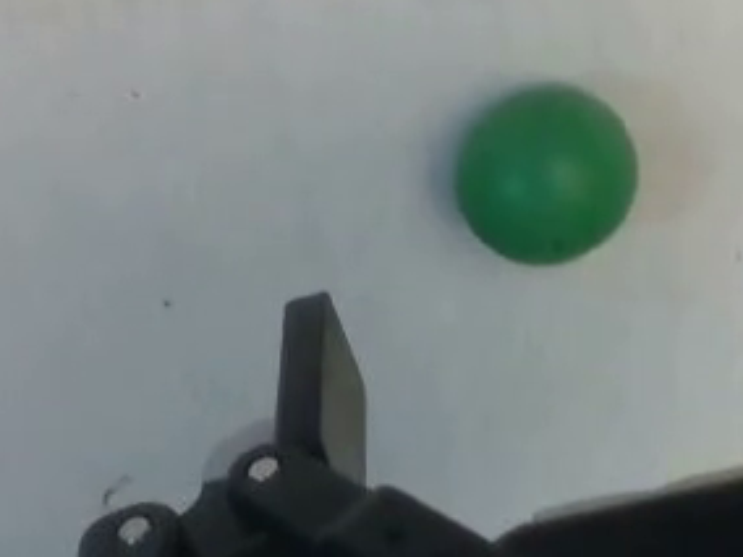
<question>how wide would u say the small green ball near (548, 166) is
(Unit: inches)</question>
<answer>1.7 inches</answer>
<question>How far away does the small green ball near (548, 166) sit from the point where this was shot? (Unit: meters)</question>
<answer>0.370 meters</answer>
